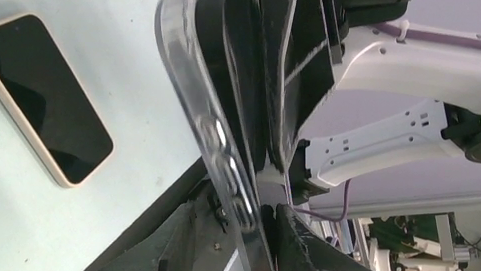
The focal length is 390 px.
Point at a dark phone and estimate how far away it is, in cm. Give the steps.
Position in the image: (20, 50)
Edge pixels: (3, 23), (94, 169)
Span in the image = sqrt((94 - 3)^2 + (169 - 23)^2) = 172 px
Real span ≈ 14.7 cm
Depth = focal length * real span / span in the image = 390 * 14.7 / 172 = 33.3 cm
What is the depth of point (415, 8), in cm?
71.5
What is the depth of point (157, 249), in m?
0.09
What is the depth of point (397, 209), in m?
0.92
